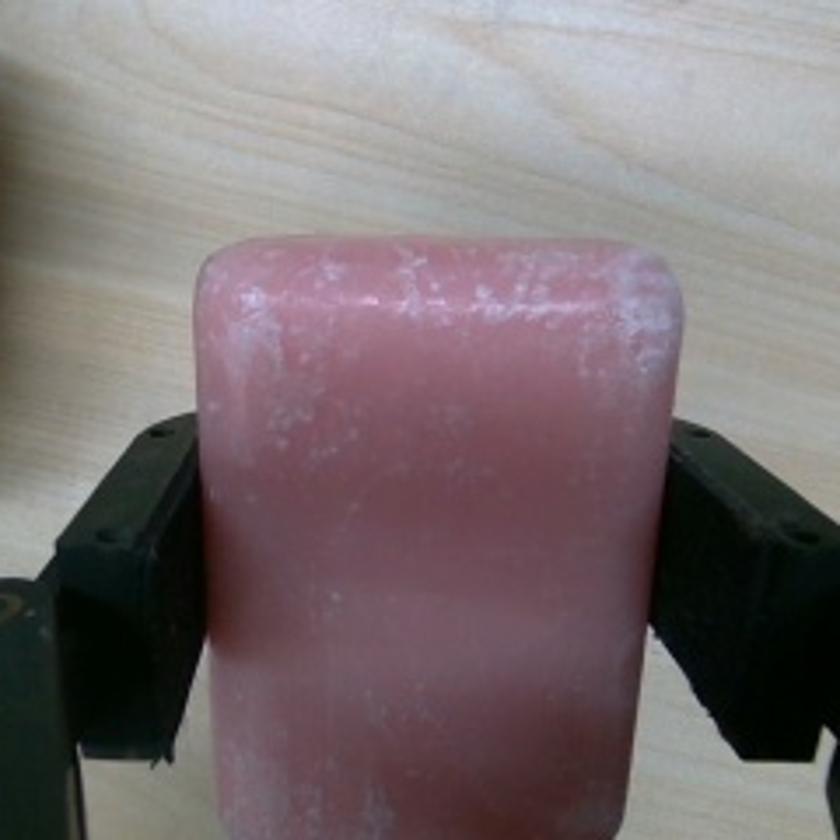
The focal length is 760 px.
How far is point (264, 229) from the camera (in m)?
0.169
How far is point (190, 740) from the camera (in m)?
0.192
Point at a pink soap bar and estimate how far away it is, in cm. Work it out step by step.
Pixel: (435, 376)
Opposite edges: (208, 539), (652, 539)
Apparent size = 652 - 208 = 444 px
True size ≈ 4.5 cm
Depth = focal length · true size / apparent size = 760 · 4.5 / 444 = 7.7 cm
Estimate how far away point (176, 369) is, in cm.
17.6
